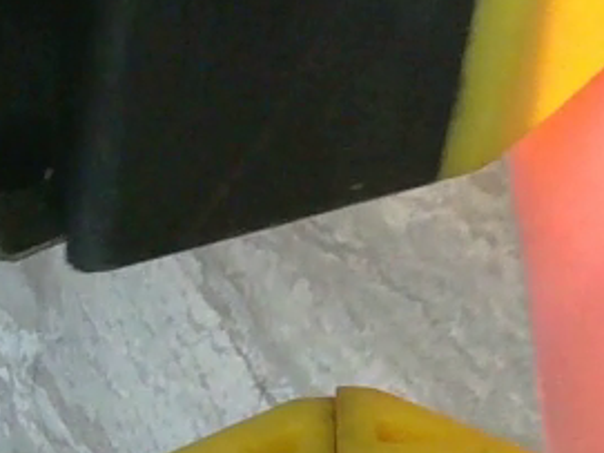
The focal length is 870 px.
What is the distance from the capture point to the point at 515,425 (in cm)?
12.6

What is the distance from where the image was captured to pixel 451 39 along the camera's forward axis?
0.244ft

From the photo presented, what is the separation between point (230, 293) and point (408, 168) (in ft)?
0.268

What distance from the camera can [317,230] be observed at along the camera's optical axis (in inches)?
5.57

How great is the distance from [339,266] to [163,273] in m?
0.042

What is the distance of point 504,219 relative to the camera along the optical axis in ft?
0.393

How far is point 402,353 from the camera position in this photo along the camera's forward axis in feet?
0.446

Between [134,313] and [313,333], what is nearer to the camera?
[313,333]

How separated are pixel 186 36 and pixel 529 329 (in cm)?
7.2

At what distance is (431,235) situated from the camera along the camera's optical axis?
12.8cm

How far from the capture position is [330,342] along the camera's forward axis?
145mm

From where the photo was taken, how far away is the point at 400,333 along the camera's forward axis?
0.444 feet

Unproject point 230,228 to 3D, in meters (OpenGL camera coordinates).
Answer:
(-0.006, 0.000, -0.080)

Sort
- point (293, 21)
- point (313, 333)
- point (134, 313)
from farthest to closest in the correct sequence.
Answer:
point (134, 313) → point (313, 333) → point (293, 21)

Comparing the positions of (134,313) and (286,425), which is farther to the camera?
(134,313)

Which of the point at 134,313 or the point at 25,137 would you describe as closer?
the point at 25,137

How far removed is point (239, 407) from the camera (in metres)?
0.161

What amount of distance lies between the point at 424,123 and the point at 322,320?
0.071 metres

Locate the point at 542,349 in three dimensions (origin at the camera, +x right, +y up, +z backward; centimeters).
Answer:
(3.3, -1.6, -12.1)

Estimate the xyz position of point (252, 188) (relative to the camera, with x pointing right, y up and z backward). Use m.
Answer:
(-0.004, 0.003, -0.078)

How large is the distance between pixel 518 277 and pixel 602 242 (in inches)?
0.53

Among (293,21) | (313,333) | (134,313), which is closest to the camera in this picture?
(293,21)

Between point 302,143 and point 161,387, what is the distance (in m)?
0.108
